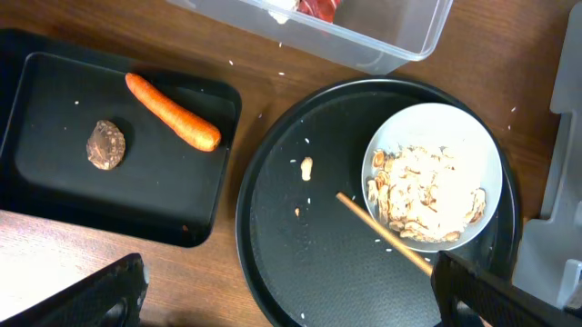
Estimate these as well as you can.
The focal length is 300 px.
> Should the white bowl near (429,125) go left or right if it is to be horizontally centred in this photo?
left
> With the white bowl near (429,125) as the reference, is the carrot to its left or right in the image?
left
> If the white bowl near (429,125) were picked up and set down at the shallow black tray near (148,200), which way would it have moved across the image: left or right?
left
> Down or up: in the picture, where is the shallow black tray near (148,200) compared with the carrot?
down
